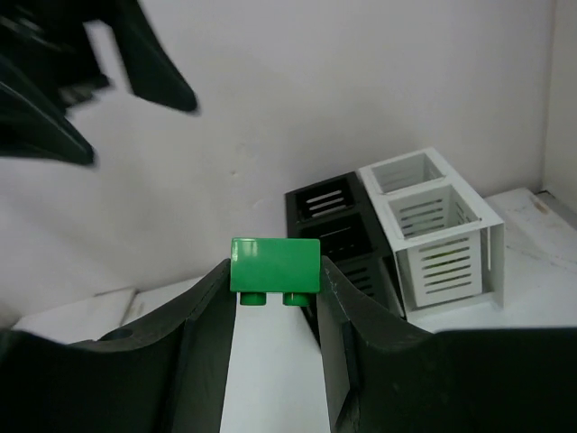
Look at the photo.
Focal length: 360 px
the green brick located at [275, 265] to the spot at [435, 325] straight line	36 cm
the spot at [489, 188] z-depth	57 cm
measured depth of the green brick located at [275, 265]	13 cm
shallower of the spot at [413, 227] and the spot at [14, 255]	the spot at [413, 227]
